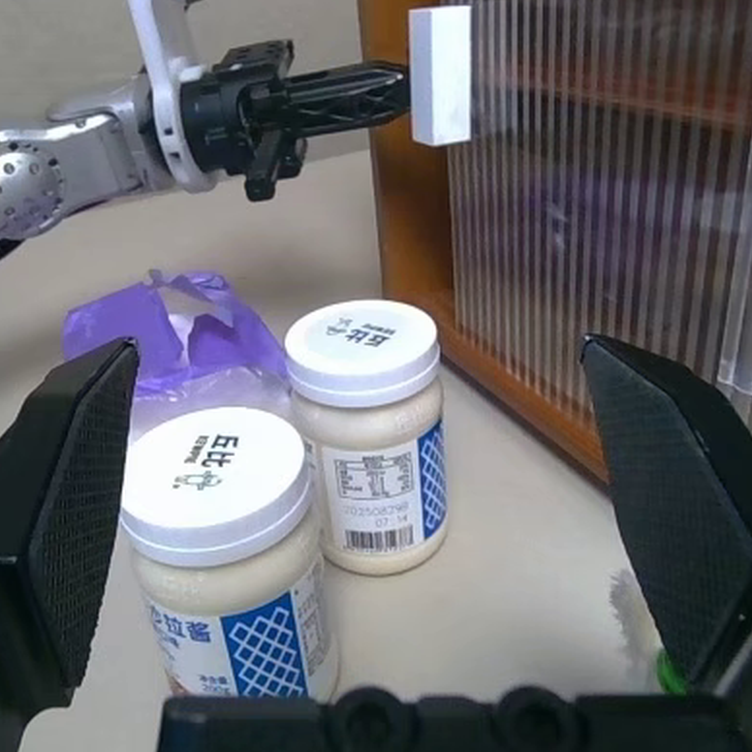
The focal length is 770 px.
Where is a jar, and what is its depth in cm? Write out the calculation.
Location: (219, 518)
Opposite edges: (135, 572), (318, 547)
Size in pixels = √((318 − 135)² + (572 − 547)²) = 185 px
Physical size ≈ 5.3 cm
Distance = focal length × physical size ÷ size in pixels = 770 × 5.3 ÷ 185 = 22.1 cm
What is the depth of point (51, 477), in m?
0.076
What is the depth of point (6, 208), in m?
0.367
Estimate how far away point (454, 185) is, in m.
0.365
